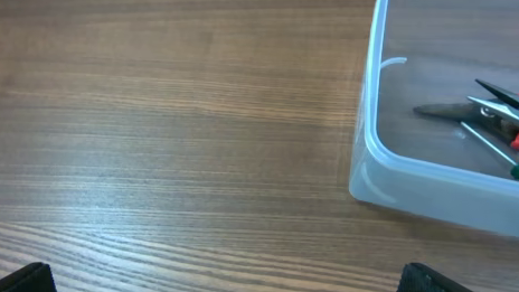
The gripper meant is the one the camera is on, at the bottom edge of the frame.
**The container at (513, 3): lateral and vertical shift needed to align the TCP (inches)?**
Lining the jaws up with the container requires a translation of 9.0 inches to the right and 2.1 inches up.

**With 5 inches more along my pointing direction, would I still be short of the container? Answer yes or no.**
Yes.

